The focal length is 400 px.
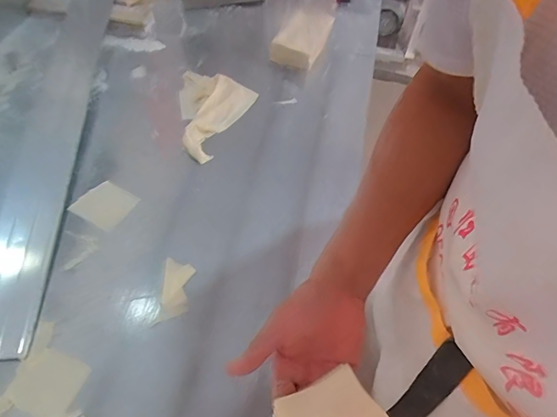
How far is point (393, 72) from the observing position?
2306mm

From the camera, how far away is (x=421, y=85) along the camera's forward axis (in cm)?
41.9

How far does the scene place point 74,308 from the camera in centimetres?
56.7

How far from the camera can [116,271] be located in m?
0.611

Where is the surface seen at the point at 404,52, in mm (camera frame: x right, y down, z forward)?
(725, -896, 2322)

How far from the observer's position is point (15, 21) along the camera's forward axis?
35.28 inches

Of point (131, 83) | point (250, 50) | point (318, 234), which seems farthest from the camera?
point (250, 50)

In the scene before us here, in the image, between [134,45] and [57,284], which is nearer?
[57,284]

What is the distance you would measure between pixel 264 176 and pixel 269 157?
5.6 cm

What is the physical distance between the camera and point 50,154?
0.840 m

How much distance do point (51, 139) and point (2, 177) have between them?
0.403ft

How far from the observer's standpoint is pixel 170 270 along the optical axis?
61.7 centimetres

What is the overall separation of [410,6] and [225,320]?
2.192 meters

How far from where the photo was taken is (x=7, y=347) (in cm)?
53.6

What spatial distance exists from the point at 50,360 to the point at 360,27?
3.191ft

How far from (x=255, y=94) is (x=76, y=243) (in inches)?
18.68

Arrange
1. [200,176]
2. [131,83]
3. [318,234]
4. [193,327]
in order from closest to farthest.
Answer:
[193,327], [318,234], [200,176], [131,83]

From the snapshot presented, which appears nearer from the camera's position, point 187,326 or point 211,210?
point 187,326

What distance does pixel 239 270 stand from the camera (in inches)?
24.51

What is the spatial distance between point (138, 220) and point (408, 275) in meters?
0.441

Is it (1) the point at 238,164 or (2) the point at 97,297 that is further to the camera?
(1) the point at 238,164

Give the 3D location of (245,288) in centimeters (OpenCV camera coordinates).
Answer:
(-4.9, 12.1, 60.5)

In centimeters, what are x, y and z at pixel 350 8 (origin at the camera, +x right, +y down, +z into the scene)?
(19.7, -55.0, 110.9)
